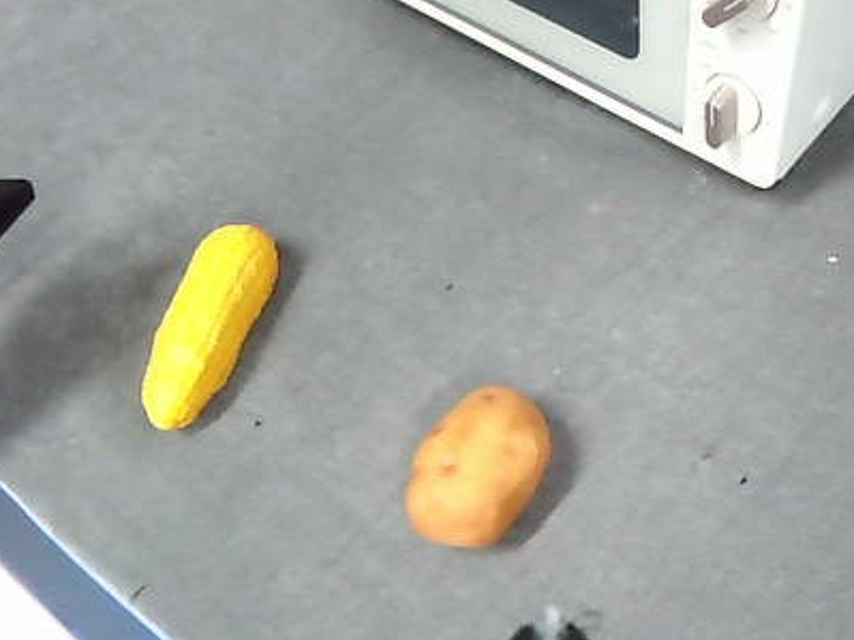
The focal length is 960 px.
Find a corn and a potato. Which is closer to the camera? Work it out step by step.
Corn: pixel (210, 322), depth ≈ 53.7 cm
Potato: pixel (476, 467), depth ≈ 47.0 cm
Comparison: 47.0 < 53.7
Closer to the camera: potato
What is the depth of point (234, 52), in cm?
68.0
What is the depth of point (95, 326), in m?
0.59
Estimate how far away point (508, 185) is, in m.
0.61
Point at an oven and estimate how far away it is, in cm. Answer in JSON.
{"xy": [707, 24], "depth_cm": 47.3}
